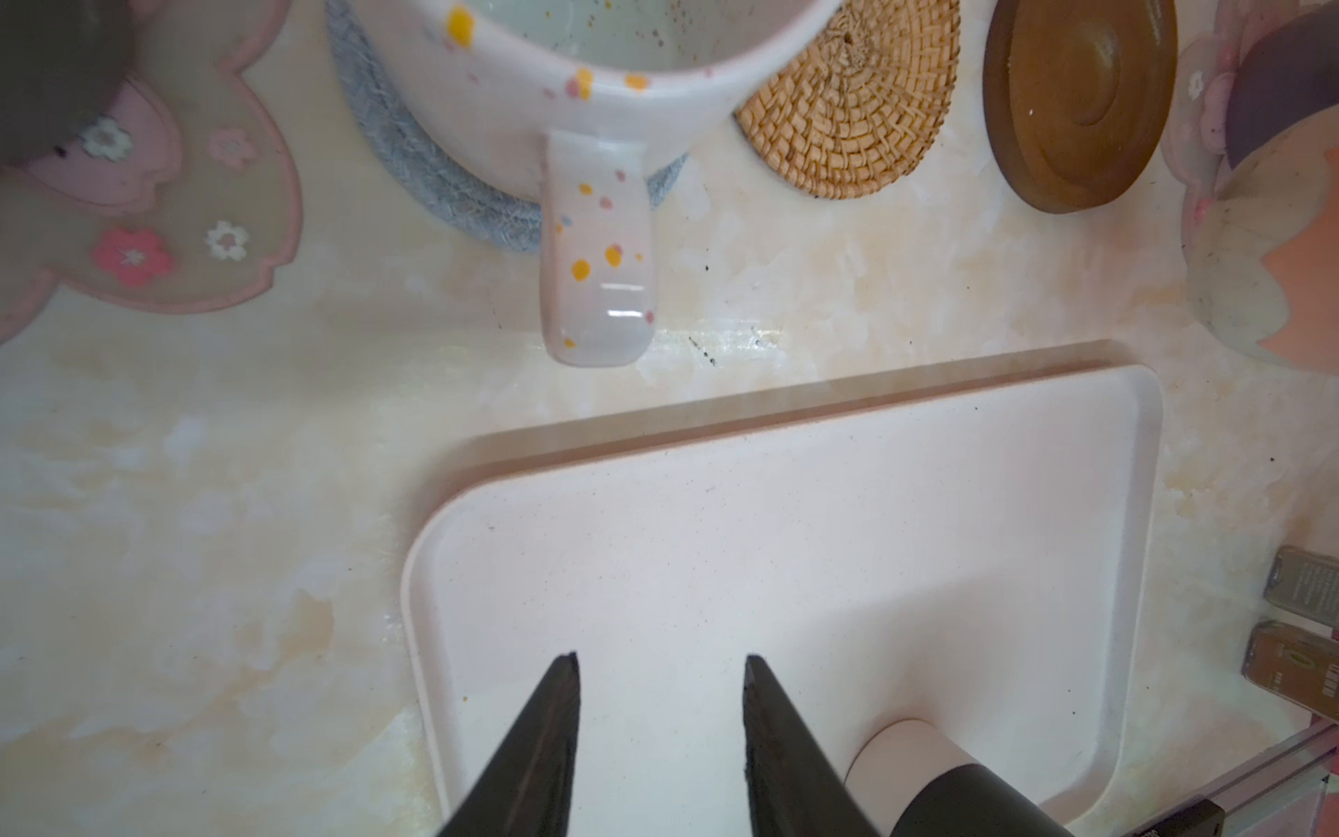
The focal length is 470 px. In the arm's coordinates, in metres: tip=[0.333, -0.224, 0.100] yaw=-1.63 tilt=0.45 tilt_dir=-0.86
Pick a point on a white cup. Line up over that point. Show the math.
White cup: at (601, 88)
Spot straight below the gripper: (587, 520)
Offset right in the image ≈ -0.015 m (as if seen from straight overhead; perspective puts the point's pixel right of the landing spot)
Offset up in the image ≈ 0.095 m
Image right, in the arm's axes = (cos(yaw), sin(yaw)) = (cos(-1.63), sin(-1.63)) = (-0.059, -0.998)
Image up, in the arm's axes = (-sin(yaw), cos(yaw)) = (0.998, -0.059)
Move = offset right · image right + offset up · image up = -0.015 · (-0.059, -0.998) + 0.095 · (0.998, -0.059) = (0.096, 0.009) m
Target = tip + move = (0.333, -0.224) + (0.096, 0.009) = (0.429, -0.215) m
Length of the move = √(0.096² + 0.009²) = 0.096 m
Lined up before the move (within 0.02 m)? 0.096 ≥ 0.02, so no
